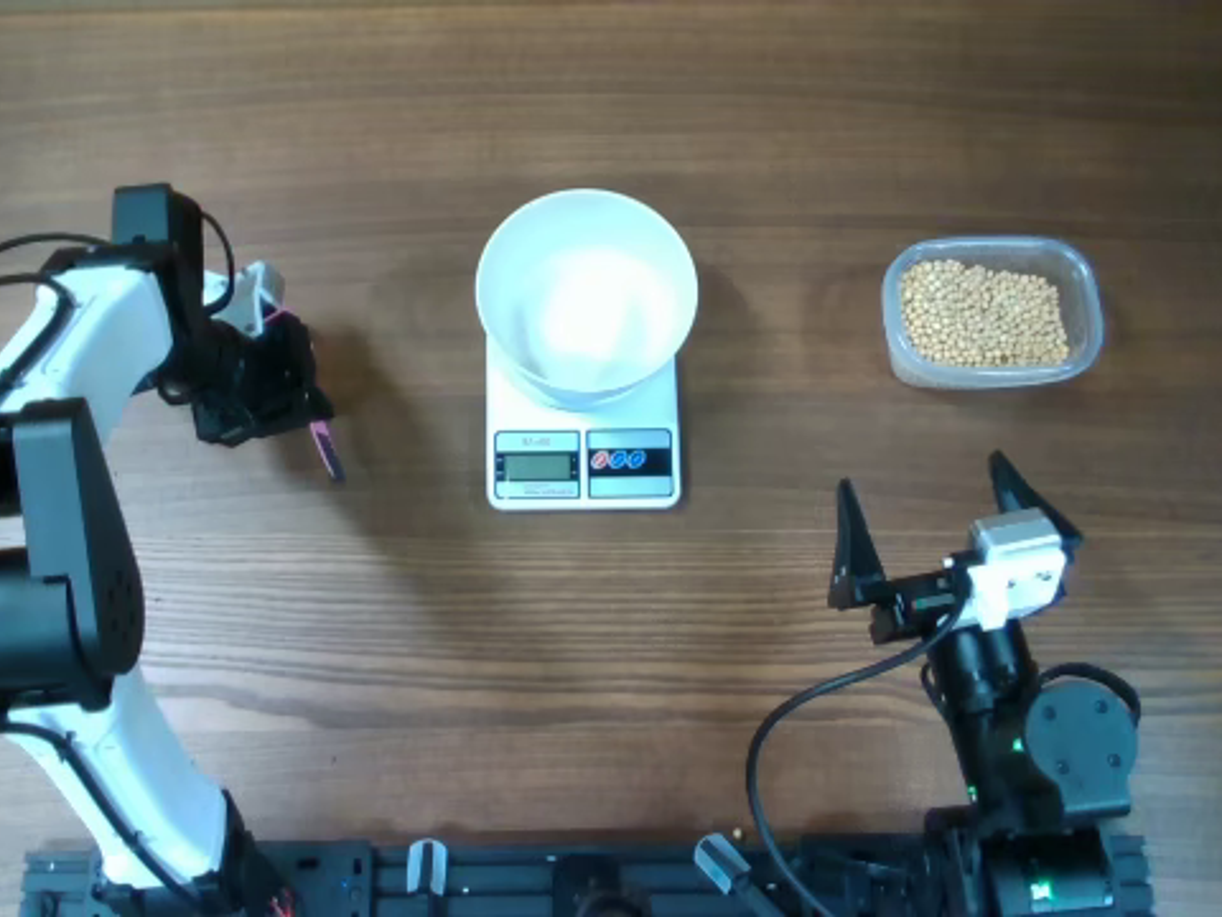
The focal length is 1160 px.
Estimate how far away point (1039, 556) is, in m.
0.70
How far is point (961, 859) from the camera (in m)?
0.65
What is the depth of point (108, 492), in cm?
51.4
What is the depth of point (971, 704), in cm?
67.0
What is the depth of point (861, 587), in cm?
68.4
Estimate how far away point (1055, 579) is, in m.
0.68
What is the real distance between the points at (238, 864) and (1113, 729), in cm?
49.4
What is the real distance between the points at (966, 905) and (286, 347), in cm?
56.0
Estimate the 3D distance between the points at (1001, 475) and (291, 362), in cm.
48.2
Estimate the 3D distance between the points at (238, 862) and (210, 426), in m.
0.31
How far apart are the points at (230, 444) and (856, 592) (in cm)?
45.9
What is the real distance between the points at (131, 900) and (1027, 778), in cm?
49.9
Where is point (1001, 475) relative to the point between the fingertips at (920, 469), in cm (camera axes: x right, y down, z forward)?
4.9, 0.3, -0.8
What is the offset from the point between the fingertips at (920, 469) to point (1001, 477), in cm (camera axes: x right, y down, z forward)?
5.1, 0.5, -0.3
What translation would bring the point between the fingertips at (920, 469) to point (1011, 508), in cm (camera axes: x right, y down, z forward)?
5.8, 2.4, -0.2
